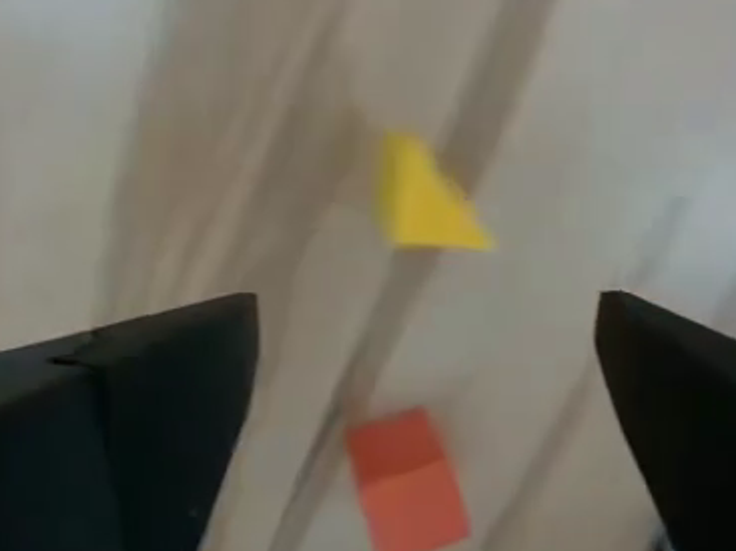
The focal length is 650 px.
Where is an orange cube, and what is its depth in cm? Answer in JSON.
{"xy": [404, 483], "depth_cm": 19.6}
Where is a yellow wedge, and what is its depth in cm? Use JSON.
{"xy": [426, 199], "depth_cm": 17.6}
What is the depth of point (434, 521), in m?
0.201
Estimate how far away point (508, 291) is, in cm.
22.0
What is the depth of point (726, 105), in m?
0.218
